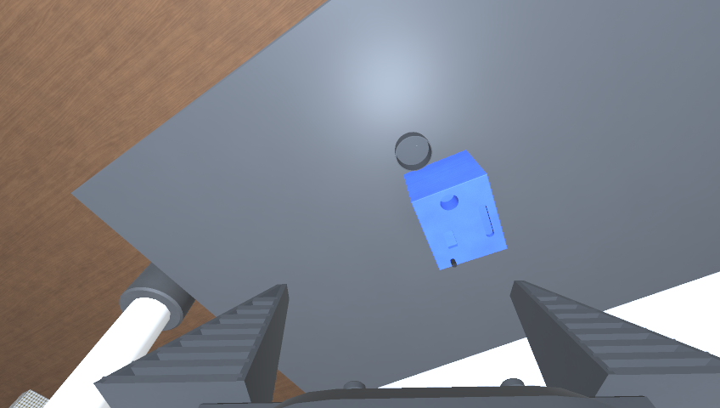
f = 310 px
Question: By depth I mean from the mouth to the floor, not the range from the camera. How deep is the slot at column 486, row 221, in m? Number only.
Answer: 0.004

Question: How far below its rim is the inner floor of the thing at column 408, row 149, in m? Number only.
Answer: 0.014

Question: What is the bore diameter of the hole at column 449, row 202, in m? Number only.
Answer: 0.018

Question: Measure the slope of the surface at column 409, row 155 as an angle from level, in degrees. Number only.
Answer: 0

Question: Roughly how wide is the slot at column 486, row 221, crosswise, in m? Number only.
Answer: 0.008

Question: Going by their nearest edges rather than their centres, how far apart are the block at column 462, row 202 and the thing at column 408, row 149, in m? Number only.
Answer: 0.007

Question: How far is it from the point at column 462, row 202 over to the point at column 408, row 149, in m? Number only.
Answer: 0.086

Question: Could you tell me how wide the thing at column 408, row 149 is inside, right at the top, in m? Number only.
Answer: 0.038

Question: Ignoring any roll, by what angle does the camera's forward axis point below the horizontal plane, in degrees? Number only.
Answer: 61

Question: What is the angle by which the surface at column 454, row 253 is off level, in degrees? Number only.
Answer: 0

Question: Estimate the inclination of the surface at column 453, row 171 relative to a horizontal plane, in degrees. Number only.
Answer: 90

